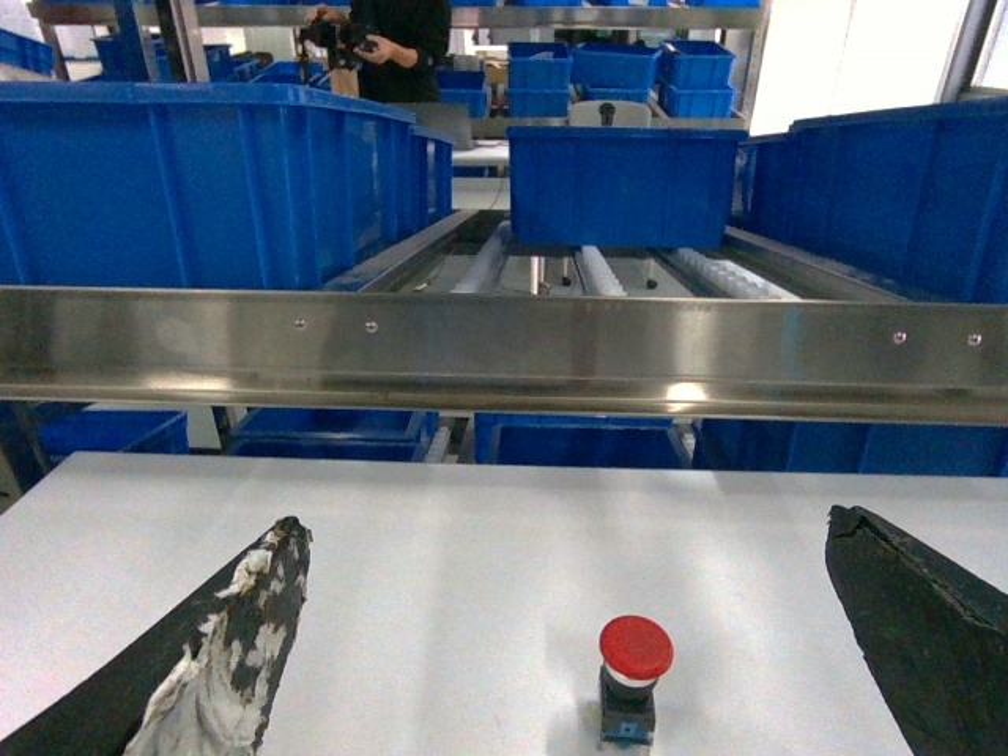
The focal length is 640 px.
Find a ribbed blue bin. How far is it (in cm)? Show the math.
Position in the image: (635, 188)
Edges: (511, 185), (732, 189)
Size in the image = sqrt((732 - 511)^2 + (189 - 185)^2) = 221 px
Actual size: about 32.1 cm
Depth = focal length * actual size / size in the image = 640 * 32.1 / 221 = 93.0 cm
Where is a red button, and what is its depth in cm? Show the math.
Position in the image: (635, 644)
Edges: (600, 648), (673, 648)
Size in the image = 673 - 600 = 73 px
Actual size: about 3.8 cm
Depth = focal length * actual size / size in the image = 640 * 3.8 / 73 = 33.3 cm
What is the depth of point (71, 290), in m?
0.482
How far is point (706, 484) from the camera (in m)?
0.566
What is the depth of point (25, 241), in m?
0.503
